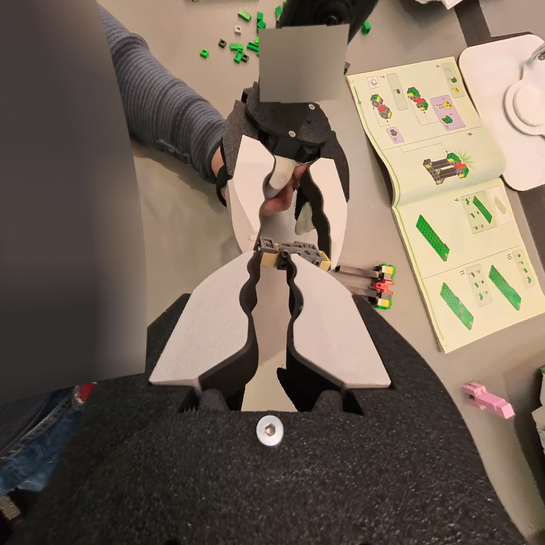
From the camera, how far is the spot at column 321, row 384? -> Its depth is about 6.7 cm.
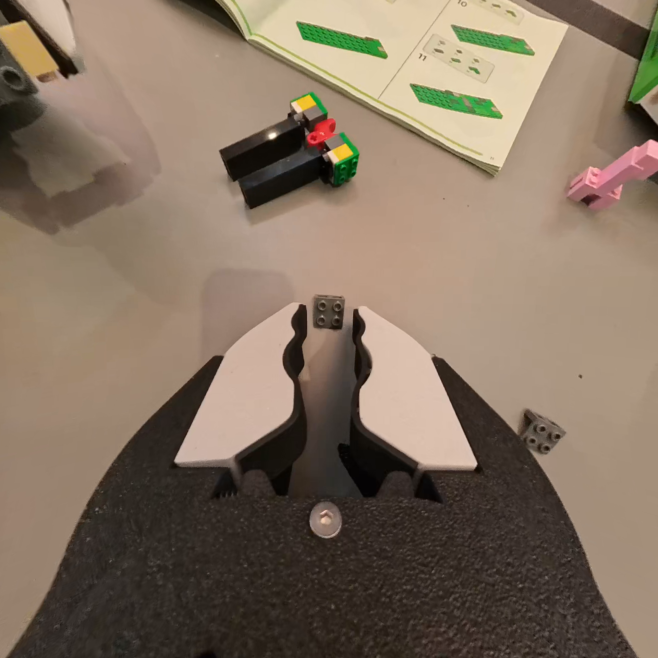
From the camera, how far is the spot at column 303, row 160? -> Its depth is about 15.4 cm.
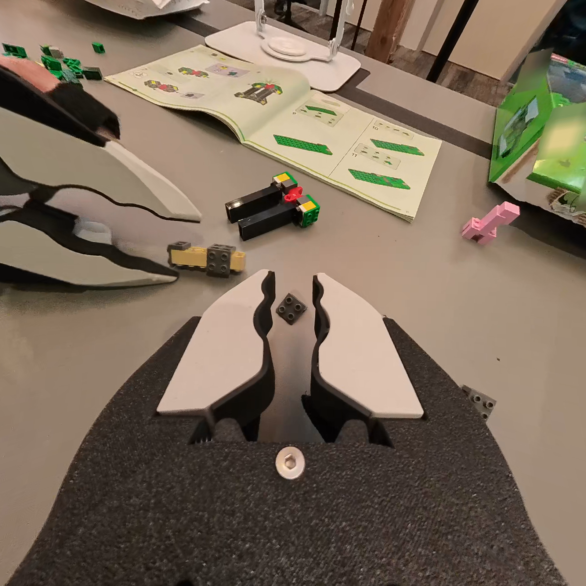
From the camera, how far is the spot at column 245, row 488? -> Its depth is about 4.6 cm.
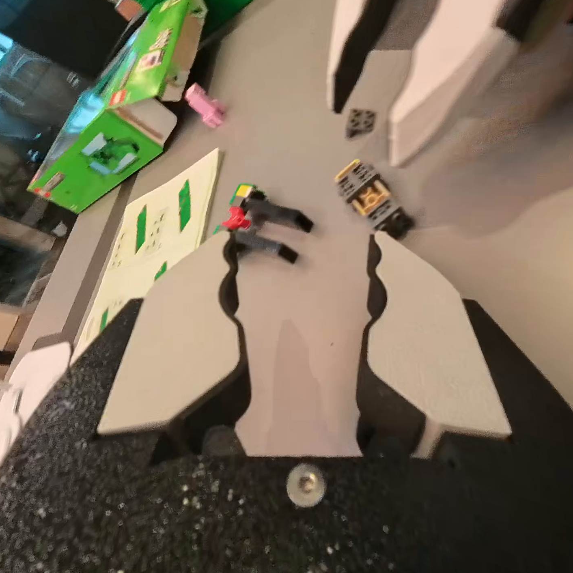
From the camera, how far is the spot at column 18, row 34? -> Its depth is about 96.7 cm.
